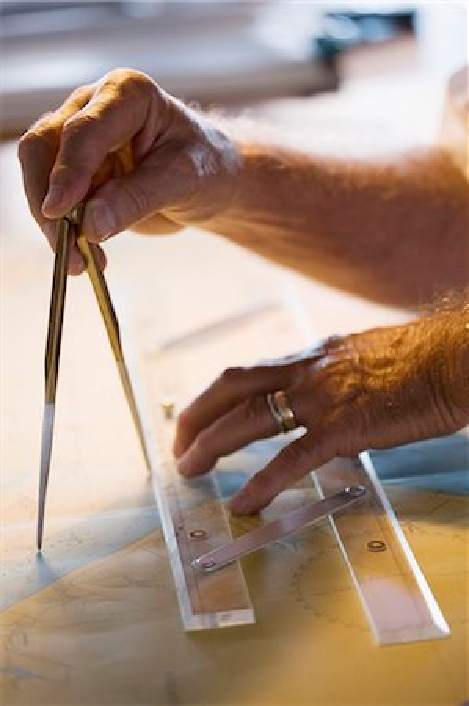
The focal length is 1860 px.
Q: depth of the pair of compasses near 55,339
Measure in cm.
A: 83.4 centimeters
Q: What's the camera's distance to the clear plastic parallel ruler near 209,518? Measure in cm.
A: 85.4 centimeters
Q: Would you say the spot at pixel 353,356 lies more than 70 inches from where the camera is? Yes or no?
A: no
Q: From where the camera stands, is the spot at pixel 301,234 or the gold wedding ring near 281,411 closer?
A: the gold wedding ring near 281,411
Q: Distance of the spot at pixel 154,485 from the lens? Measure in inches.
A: 35.1 inches
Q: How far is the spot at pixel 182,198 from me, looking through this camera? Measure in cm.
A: 93.6 centimeters
